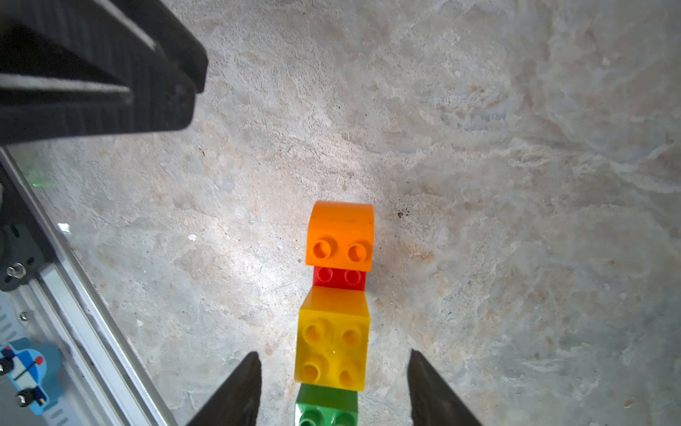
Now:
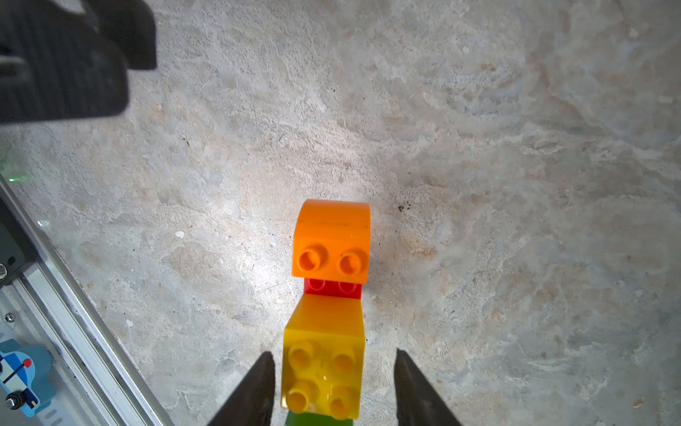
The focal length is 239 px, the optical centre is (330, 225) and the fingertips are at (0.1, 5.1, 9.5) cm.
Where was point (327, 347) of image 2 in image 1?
[337, 324]
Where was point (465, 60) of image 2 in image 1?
[457, 82]
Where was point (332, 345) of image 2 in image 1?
[341, 322]
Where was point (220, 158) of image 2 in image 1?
[233, 166]
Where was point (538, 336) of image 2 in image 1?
[531, 337]
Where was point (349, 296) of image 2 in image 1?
[354, 288]
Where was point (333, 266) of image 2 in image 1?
[342, 255]
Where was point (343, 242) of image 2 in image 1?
[351, 235]
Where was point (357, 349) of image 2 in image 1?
[363, 327]
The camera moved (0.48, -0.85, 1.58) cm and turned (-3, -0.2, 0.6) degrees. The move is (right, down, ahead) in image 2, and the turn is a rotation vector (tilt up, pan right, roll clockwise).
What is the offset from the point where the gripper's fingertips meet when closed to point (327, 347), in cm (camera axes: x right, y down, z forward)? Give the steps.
Match in image 1: (337, 324)
Lens distortion: small
Without the rotation = (337, 324) rotated by (3, 0.2, -0.6) degrees = (339, 310)
Parallax in y = 310 - 347 = -37 px
Pixels from centre = 310 - 225 = 85 px
Depth = (focal length × move down - pixels from centre × move ahead) / parallax = (239 × (-0.85) - 85 × 1.58) / (-37) = (-203.15 - 134.3) / (-37) = -337.45 / (-37) = 9.1 cm
Right of the camera ≈ -0.1 cm
Down from the camera ≈ 4.3 cm
From the fingertips = (right, down, depth) - fingertips = (-0.1, 4.3, 9.1) - (0.1, 5.1, 9.5) = (-0.2, -0.8, -0.4) cm
Between the fingers? yes
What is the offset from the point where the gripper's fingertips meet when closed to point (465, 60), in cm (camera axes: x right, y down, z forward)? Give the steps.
Match in image 1: (457, 82)
Lens distortion: small
Without the rotation = (457, 82) rotated by (3, 0.2, -0.6) degrees = (461, 63)
Parallax in x = 461 - 465 = -4 px, too small to triangulate
Estimated depth ≈ 20.6 cm
Right of the camera ≈ 11.7 cm
Down from the camera ≈ -13.3 cm
From the fingertips = (right, down, depth) - fingertips = (11.7, -13.3, 20.6) - (0.1, 5.1, 9.5) = (11.6, -18.4, 11.1) cm
Between the fingers? no
